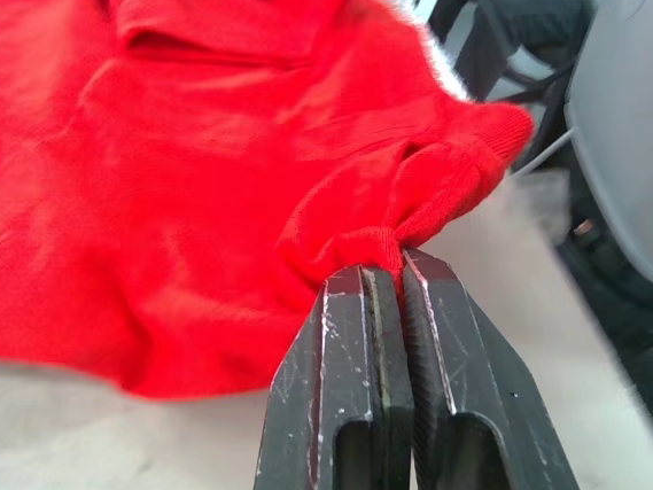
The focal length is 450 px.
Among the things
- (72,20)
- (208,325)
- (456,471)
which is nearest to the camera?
(456,471)

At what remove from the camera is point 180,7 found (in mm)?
168

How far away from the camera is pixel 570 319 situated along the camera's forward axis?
15.0 centimetres

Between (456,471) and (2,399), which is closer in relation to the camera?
(456,471)

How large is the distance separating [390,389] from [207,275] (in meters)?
0.064

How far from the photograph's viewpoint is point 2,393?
0.109m

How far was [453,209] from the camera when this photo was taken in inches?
3.93

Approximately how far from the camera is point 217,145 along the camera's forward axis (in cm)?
14.4

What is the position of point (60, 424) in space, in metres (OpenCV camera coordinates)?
(-0.064, 0.043, 0.109)

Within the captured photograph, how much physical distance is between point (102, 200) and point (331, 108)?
3.16 inches

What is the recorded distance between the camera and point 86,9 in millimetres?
168

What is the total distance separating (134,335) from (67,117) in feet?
0.245

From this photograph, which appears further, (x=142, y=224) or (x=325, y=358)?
(x=142, y=224)

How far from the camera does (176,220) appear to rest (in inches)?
4.81

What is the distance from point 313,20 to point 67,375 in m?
0.154

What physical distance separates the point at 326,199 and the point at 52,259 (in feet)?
0.215

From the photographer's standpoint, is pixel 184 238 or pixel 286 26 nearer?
pixel 184 238

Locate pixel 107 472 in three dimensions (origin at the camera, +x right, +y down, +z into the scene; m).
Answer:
(-0.051, 0.053, 0.105)

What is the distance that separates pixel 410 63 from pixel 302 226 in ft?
0.319

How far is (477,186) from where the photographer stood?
0.334 ft

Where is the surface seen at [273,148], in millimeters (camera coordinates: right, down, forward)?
(-17, -31, 146)

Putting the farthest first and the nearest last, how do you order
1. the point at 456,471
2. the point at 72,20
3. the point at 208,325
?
the point at 72,20, the point at 208,325, the point at 456,471

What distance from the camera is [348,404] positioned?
57mm
